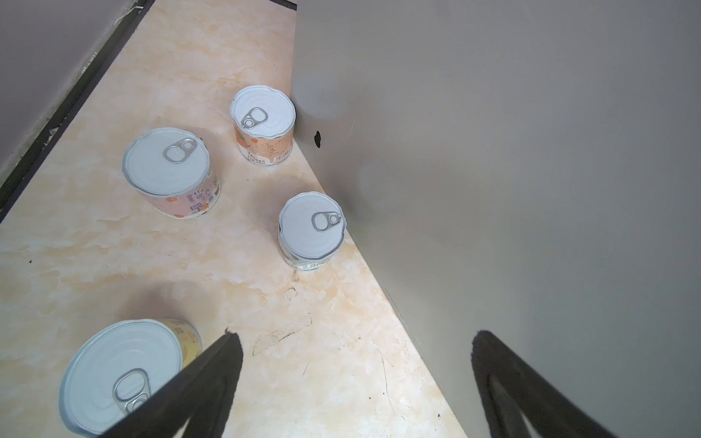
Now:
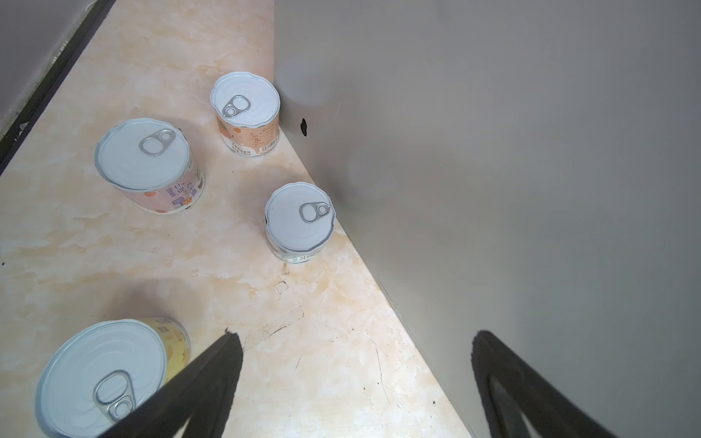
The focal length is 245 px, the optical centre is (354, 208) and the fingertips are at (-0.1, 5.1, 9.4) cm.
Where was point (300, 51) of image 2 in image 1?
[318, 68]
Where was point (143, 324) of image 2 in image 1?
[161, 325]
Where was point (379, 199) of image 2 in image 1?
[387, 210]
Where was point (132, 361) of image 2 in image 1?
[150, 360]
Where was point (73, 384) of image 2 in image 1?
[94, 380]
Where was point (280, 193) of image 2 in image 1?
[294, 202]
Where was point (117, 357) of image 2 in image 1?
[136, 355]
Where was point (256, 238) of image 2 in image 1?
[268, 245]
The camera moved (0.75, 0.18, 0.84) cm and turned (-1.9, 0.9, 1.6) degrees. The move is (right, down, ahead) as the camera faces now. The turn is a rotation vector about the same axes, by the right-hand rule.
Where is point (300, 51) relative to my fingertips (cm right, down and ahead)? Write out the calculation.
Match in image 1: (318, 68)
Lens distortion: small
With the camera's turn undone = (318, 68) rotated by (1.9, -0.9, -1.6) degrees = (309, 58)
Shift in x = 309 - 300 = 9 px, too small to triangulate
Depth ≈ 22.6 cm
Right of the camera ≈ -5.0 cm
Down from the camera ≈ -13.5 cm
From the fingertips = (right, down, depth) - fingertips = (-5.0, -13.5, 22.6) - (-0.1, 5.1, 9.4) = (-4.9, -18.6, 13.2) cm
Between the fingers? no
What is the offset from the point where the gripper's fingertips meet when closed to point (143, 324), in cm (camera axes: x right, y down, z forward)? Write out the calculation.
Match in image 1: (161, 325)
Lens distortion: small
With the camera's turn undone = (161, 325) rotated by (1.9, -0.9, -1.6) degrees = (161, 322)
Shift in x = 161 - 143 = 18 px
Pixels from centre = 161 - 354 = -193 px
Depth = (focal length · move right - pixels from centre · move ahead) / shift = (245 · 0.75 - (-193) · 0.84) / 18 = (183.75 - (-162.12)) / 18 = 345.87 / 18 = 19.2 cm
Right of the camera ≈ -16.6 cm
Down from the camera ≈ 8.6 cm
From the fingertips = (right, down, depth) - fingertips = (-16.6, 8.6, 19.2) - (-0.1, 5.1, 9.4) = (-16.5, 3.5, 9.8) cm
Between the fingers? no
